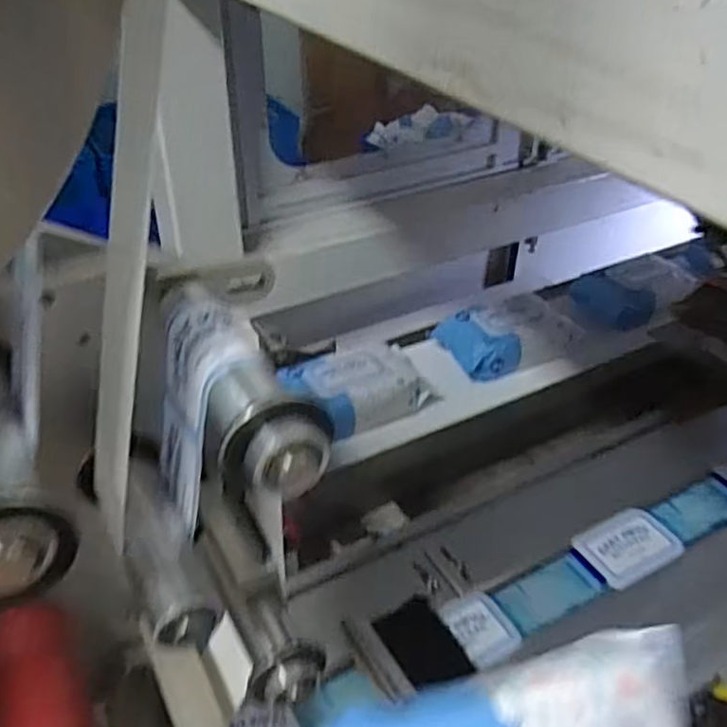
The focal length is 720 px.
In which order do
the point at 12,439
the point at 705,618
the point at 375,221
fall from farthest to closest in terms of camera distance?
the point at 375,221 → the point at 705,618 → the point at 12,439

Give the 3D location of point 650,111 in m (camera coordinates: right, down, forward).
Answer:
(0.108, -0.095, 0.275)

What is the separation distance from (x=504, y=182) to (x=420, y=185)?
0.484 feet

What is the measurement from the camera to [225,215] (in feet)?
3.287

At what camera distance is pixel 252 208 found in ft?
3.684

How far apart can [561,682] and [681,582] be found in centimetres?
38.1

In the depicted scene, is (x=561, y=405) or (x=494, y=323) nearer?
(x=494, y=323)

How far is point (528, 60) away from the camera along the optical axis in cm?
32.4

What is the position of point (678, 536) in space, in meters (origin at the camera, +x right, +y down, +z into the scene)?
(0.300, 0.166, 0.682)

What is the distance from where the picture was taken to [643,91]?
0.906 ft

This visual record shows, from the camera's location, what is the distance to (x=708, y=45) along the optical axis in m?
0.250

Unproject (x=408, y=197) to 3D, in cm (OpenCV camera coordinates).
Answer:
(7.6, -27.9, 121.8)

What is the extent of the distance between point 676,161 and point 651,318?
2.615ft

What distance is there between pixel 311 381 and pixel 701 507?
434mm

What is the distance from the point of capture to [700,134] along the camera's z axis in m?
0.260

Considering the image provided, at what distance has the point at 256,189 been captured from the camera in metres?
1.114

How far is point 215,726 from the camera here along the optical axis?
406 millimetres

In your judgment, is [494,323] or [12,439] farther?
[494,323]

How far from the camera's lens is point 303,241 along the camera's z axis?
3.845 ft

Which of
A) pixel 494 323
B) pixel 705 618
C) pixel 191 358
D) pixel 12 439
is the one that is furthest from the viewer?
pixel 494 323

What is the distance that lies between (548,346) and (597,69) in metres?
0.661

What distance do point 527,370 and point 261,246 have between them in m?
0.469
